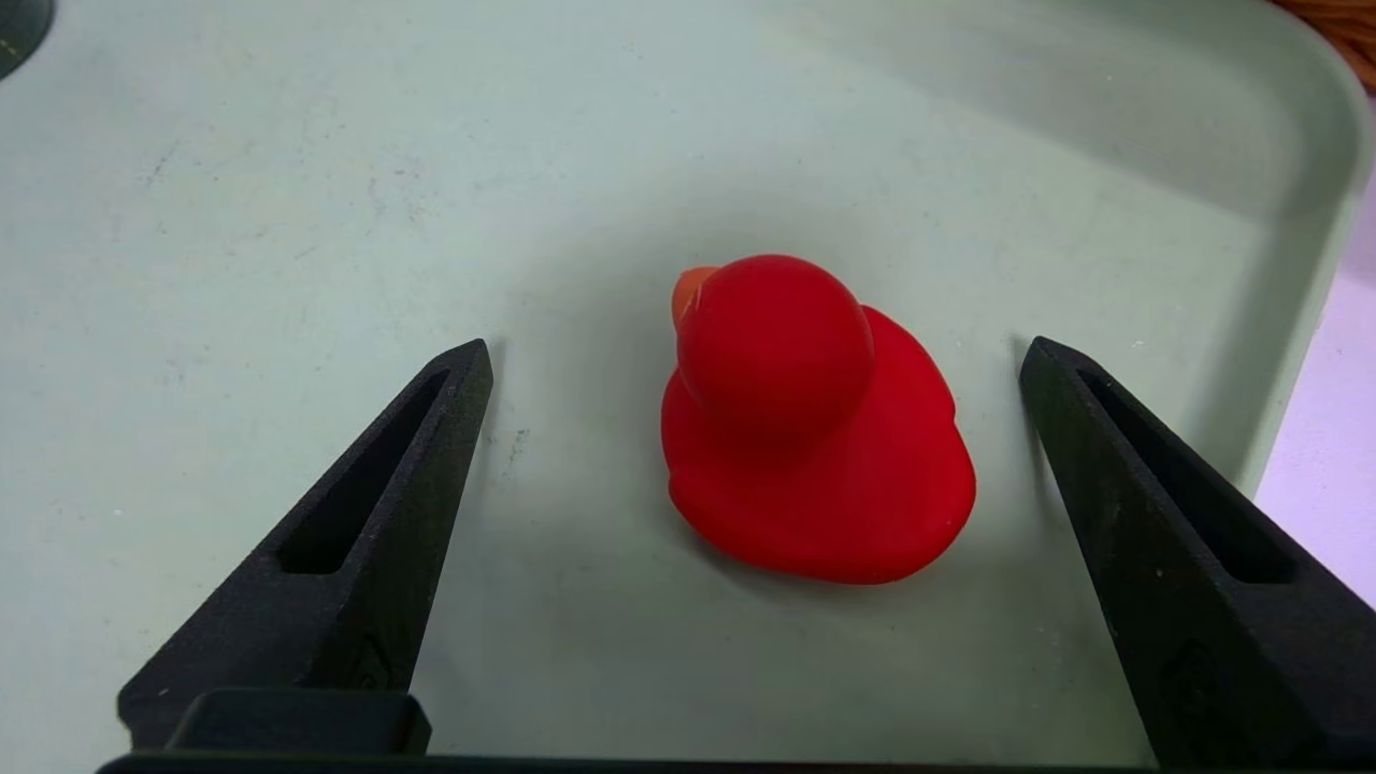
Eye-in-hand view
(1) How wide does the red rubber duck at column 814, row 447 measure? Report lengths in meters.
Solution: About 0.045 m.
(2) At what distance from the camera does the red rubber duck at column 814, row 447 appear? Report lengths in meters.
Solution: Close to 0.099 m.
